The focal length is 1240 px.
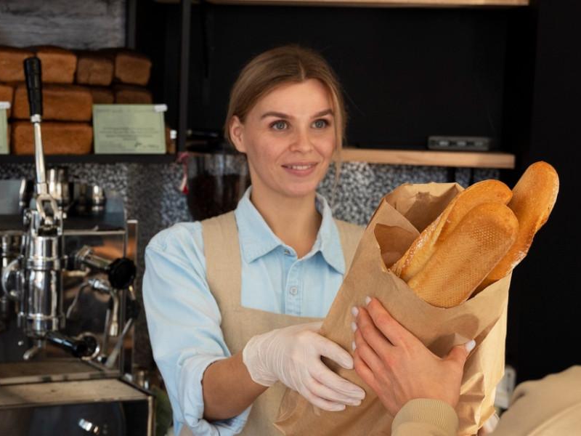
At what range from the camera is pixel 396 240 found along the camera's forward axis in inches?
50.7

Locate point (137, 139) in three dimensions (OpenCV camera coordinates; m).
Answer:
(-0.30, -0.15, 2.41)

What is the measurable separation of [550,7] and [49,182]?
3.41 ft

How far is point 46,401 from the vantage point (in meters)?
2.08

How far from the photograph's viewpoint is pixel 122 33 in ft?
8.82

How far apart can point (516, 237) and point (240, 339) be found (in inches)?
29.0

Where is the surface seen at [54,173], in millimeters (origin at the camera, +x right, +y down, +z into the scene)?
(-461, -87, 2400)

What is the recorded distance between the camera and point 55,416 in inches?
81.8

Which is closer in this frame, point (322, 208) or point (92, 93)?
point (322, 208)

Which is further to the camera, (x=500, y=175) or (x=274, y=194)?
(x=500, y=175)

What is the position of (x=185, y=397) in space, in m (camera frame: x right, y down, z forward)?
(-0.14, 0.24, 1.65)

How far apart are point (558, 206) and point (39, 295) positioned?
1.06 metres

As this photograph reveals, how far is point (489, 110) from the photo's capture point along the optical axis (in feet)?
9.18

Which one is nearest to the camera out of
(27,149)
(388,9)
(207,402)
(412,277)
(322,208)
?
(412,277)

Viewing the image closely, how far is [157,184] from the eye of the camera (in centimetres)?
280

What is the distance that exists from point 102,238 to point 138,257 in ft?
1.56

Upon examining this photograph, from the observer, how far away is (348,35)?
2.77 m

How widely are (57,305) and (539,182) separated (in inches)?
45.8

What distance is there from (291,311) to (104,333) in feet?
1.81

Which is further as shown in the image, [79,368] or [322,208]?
[79,368]

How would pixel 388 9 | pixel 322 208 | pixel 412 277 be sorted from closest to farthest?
pixel 412 277, pixel 322 208, pixel 388 9

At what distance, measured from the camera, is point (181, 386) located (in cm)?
166

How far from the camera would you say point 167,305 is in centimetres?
176
